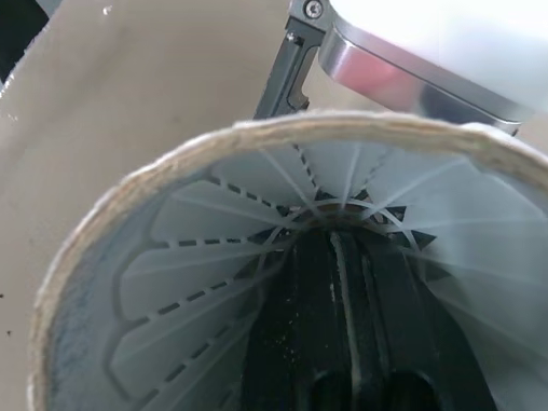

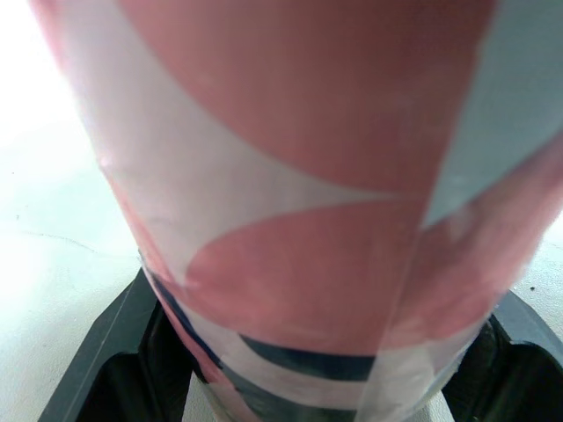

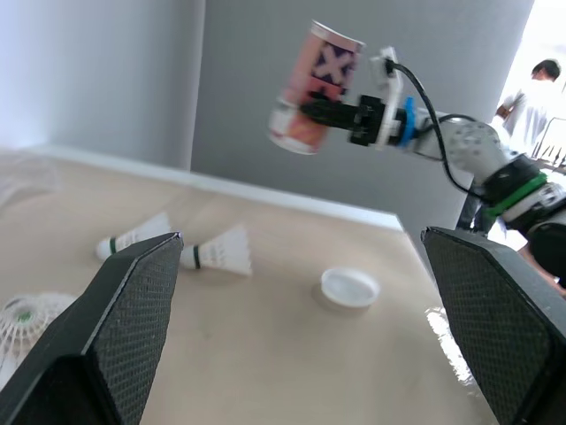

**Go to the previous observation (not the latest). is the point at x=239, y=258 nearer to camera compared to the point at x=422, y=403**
yep

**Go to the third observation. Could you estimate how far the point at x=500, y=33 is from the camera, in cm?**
83.4 cm

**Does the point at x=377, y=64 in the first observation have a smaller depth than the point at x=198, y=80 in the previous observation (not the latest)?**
nope

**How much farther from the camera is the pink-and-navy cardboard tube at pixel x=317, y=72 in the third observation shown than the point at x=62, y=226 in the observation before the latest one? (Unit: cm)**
30.3 cm

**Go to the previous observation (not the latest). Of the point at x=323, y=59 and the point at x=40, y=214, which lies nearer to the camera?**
the point at x=323, y=59

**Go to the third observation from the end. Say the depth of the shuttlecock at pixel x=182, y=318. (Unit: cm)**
6.9 cm

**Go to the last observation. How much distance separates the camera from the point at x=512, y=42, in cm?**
83.6 cm

